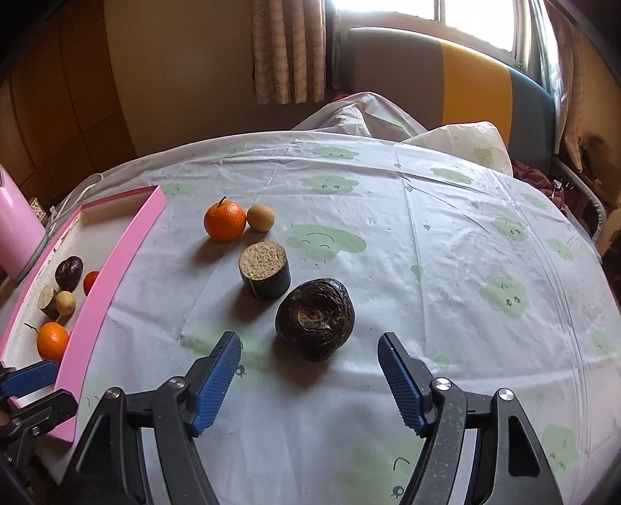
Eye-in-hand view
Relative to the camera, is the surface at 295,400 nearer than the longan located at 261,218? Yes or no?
yes
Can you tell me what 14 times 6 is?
It's 84
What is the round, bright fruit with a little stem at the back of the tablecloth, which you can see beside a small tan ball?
A small orange or mandarin
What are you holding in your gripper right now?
I'm not holding anything in my gripper.
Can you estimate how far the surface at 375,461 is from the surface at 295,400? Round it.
6 cm
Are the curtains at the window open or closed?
Open
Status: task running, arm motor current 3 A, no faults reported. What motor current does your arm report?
3 A
